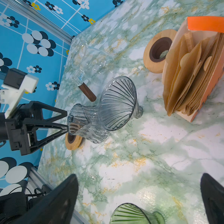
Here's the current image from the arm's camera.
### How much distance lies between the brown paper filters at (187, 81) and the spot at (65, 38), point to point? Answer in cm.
88.6cm

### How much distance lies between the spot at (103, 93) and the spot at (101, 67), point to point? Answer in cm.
22.5cm

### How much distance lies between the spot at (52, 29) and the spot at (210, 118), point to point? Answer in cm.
92.6cm

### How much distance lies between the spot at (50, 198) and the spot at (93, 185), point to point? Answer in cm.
33.7cm

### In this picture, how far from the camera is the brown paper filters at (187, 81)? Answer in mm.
165mm

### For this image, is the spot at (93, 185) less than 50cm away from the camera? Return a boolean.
True

